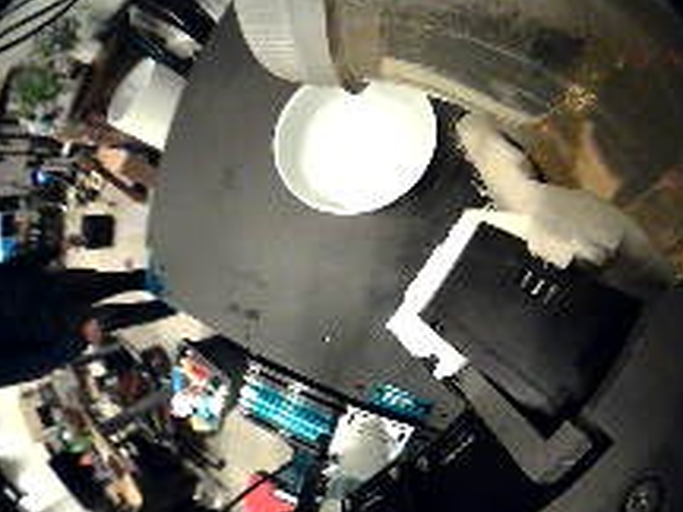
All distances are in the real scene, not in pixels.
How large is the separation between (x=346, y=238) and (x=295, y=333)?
0.539 ft

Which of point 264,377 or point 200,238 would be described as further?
point 264,377

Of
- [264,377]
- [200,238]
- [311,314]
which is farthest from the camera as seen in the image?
[264,377]

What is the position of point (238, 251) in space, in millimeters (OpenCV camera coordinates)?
(-168, -10, 378)

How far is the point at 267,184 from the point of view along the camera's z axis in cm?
36.1

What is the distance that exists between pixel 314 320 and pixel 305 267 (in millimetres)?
81

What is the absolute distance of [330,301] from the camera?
1.111 ft

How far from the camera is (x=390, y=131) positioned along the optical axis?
11.65 inches

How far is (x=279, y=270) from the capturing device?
14.11 inches

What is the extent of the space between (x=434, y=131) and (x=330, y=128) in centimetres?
14.8

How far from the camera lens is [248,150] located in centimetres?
37.0

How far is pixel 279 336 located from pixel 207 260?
0.192 m

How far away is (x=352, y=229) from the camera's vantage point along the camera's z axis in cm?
32.7

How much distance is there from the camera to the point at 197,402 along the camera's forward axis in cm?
115.8

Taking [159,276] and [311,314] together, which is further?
[159,276]

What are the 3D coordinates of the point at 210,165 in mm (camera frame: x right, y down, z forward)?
(-234, -167, 392)

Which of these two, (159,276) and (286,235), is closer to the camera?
(286,235)

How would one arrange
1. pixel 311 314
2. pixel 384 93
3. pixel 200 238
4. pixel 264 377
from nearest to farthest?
1. pixel 384 93
2. pixel 311 314
3. pixel 200 238
4. pixel 264 377

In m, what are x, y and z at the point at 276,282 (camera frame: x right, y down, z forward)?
(-0.099, 0.040, 0.361)

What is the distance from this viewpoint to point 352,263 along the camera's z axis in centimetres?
32.8

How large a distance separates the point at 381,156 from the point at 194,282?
1.284 ft

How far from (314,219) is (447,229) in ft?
0.589

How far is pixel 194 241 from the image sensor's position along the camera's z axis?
16.08 inches
